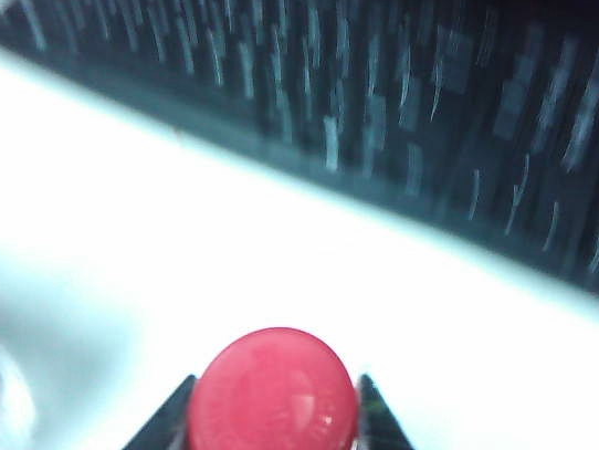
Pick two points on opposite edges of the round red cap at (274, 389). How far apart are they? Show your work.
Real span ~ 2.9 cm
Edges: (195, 389), (353, 389)
Span in the image = 353 - 195 = 158 px
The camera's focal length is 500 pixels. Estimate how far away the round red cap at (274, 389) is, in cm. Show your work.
Distance from the camera = focal length * real span / span in the image = 500 * 2.9 / 158 = 9.2 cm
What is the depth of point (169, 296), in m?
0.23
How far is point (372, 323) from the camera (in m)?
0.23
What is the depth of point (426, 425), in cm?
21.0
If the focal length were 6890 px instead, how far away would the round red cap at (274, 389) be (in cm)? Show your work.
Distance from the camera = focal length * real span / span in the image = 6890 * 2.9 / 158 = 126.5 cm
